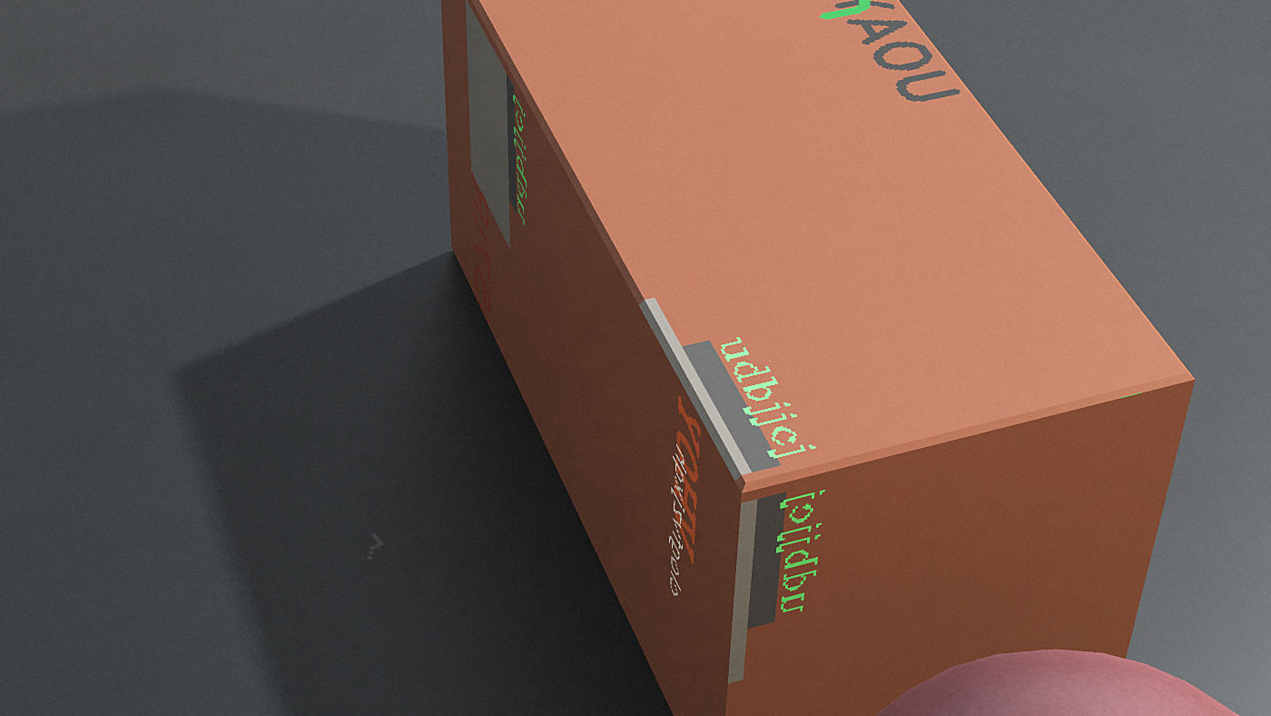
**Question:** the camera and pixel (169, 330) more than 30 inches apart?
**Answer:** nope

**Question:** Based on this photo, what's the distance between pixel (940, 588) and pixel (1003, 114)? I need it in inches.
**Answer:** 6 inches

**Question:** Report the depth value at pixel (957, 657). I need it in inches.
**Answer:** 13 inches

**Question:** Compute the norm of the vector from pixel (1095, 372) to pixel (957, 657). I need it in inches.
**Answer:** 2 inches

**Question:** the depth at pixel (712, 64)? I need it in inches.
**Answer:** 14 inches

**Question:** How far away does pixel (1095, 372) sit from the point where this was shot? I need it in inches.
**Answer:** 12 inches

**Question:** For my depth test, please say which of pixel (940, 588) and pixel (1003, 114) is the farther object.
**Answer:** pixel (1003, 114)

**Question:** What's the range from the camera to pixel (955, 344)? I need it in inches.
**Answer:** 12 inches

